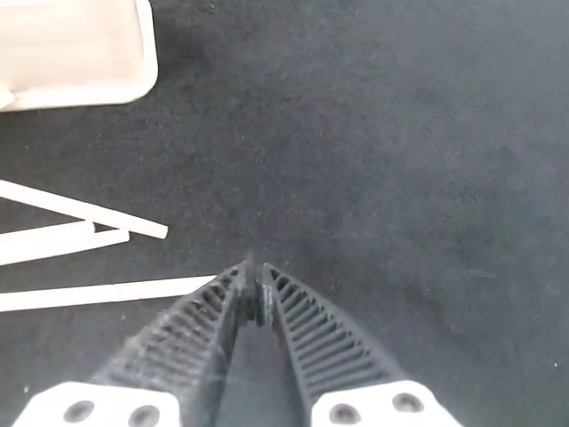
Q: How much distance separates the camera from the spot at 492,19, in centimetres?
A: I'd say 21.7 cm.
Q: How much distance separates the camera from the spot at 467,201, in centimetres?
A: I'd say 18.3 cm.
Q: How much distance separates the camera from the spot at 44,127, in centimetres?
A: I'd say 17.7 cm.
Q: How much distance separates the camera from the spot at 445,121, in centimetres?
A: I'd say 19.5 cm.
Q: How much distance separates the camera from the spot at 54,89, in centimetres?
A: I'd say 18.1 cm.
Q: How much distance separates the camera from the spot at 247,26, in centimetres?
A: I'd say 20.5 cm.
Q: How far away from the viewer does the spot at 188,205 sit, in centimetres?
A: Estimated at 17.0 cm.
